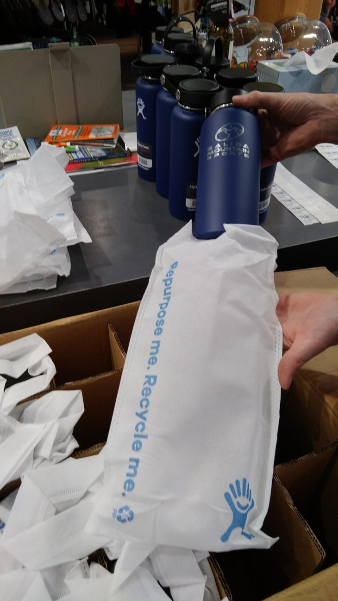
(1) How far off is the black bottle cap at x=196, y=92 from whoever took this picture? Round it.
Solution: The black bottle cap at x=196, y=92 sits about 79 cm away.
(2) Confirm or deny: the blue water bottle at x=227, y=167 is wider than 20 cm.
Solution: no
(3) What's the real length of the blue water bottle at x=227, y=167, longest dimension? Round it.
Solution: Looks like 21 cm.
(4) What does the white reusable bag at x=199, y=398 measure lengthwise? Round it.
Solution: I'd guess 36 cm.
